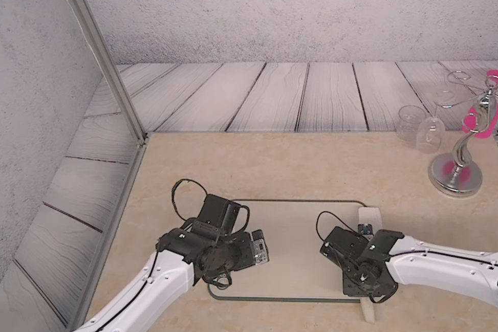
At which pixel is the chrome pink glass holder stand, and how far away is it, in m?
(450, 175), 1.118 m
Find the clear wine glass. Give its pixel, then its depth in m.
(430, 132), 1.032 m
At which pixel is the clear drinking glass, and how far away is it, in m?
(408, 116), 1.219 m
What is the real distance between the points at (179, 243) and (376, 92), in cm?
77.3
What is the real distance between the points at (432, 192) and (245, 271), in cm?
60.4
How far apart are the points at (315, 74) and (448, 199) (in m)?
0.512
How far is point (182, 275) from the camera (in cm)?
54.2
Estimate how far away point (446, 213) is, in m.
1.045
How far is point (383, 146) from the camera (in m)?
1.206
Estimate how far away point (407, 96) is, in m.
1.172
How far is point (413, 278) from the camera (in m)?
0.586
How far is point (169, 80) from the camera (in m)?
1.125
